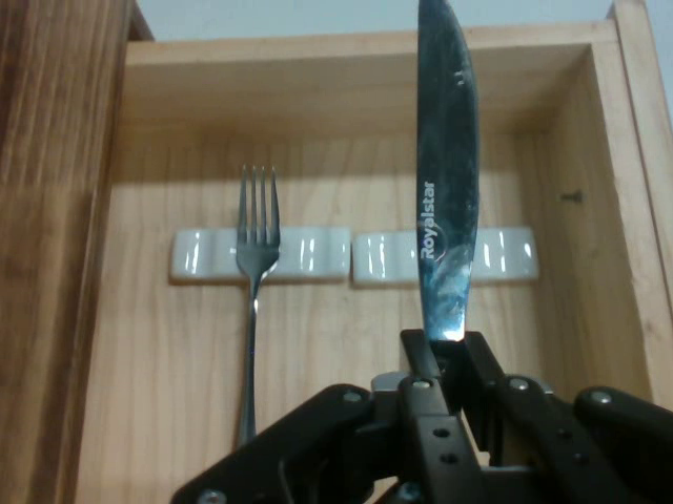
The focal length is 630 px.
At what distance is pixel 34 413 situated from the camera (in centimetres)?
28.1

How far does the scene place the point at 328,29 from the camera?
1.623ft

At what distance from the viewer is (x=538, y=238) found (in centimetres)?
41.3

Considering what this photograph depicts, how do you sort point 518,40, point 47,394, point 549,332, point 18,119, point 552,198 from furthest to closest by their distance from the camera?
point 552,198, point 549,332, point 518,40, point 18,119, point 47,394

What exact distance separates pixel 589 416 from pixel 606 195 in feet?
0.769

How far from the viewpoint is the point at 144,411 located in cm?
39.1

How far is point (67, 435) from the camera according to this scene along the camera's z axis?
28.4cm

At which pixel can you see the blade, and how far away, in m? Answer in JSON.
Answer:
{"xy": [446, 200], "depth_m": 0.175}

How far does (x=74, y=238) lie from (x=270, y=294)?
138mm

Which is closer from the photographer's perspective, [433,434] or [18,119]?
[433,434]

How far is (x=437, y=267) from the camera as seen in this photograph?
0.177m

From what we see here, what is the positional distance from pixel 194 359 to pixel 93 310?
0.106 meters

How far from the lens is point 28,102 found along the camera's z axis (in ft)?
1.104

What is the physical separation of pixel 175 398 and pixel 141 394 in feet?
0.070

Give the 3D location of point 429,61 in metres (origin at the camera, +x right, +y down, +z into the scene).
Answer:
(0.025, -0.052, 0.174)

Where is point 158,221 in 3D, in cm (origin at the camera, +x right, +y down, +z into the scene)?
(-12.2, -2.1, 43.6)

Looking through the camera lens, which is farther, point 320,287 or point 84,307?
point 320,287

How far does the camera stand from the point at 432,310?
0.177 m
